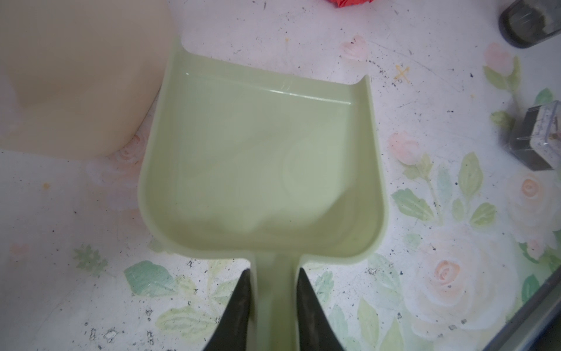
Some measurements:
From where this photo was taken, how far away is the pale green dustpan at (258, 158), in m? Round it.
0.12 m
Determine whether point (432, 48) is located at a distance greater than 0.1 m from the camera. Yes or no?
yes
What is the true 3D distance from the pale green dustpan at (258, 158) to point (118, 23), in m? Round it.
0.14 m
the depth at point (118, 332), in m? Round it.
0.19 m
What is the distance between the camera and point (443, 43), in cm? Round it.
26 cm
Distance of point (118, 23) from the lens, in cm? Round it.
14 cm
